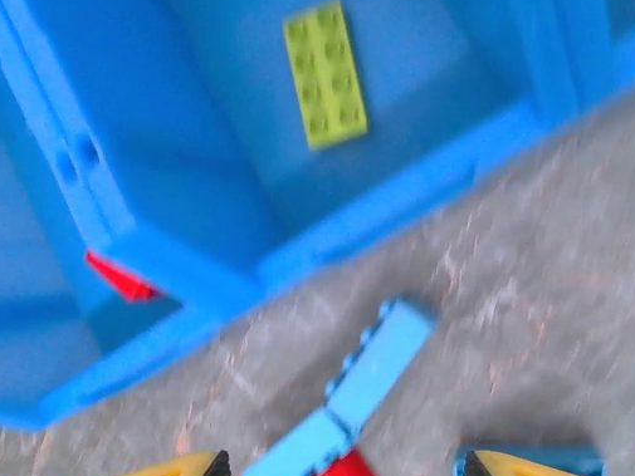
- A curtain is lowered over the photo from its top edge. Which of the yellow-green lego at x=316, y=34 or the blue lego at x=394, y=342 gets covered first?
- The yellow-green lego.
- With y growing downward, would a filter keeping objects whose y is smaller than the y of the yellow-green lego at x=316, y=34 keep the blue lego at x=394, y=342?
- No.
